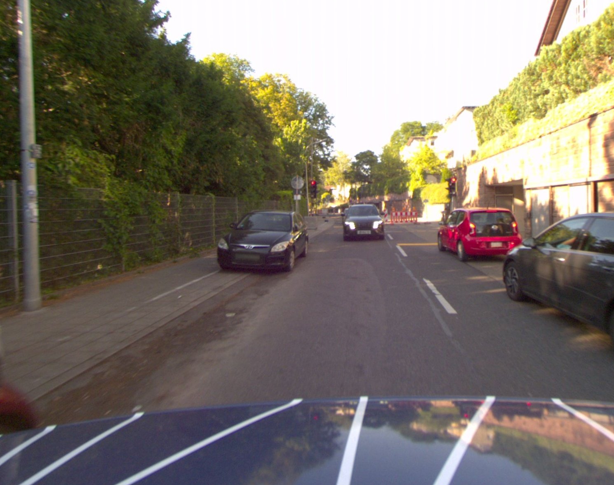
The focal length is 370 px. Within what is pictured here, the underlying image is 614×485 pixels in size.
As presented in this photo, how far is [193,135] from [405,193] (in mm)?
45980

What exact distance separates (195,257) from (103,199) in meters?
3.96

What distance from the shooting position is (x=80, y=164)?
303 inches

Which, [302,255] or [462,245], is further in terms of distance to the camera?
[302,255]

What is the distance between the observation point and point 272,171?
2237 cm

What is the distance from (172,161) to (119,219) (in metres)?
2.53

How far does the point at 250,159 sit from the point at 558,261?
16.9m

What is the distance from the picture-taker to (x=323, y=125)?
55.5 metres

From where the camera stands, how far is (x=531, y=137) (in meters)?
14.5

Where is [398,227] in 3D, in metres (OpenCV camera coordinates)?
(6.38, -1.00, 25.06)

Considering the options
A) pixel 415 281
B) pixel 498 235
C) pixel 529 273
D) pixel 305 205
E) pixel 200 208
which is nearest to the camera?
pixel 529 273

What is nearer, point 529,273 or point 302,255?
point 529,273

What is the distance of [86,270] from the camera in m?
8.17

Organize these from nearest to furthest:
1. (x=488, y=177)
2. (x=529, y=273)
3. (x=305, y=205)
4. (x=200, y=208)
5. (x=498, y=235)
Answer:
(x=529, y=273) < (x=498, y=235) < (x=200, y=208) < (x=488, y=177) < (x=305, y=205)

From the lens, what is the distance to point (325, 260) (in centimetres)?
1184

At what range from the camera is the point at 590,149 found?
911cm

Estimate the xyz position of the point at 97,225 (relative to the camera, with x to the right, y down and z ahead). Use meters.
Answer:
(-4.16, -0.38, 8.38)

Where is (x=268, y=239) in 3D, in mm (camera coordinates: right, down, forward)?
(-850, -95, 9398)

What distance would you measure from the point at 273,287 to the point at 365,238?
8.50 metres

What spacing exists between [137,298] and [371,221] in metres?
11.3

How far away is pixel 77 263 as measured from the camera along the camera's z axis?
782 cm

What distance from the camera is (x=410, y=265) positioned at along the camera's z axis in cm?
992

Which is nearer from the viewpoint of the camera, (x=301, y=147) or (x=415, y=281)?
(x=415, y=281)
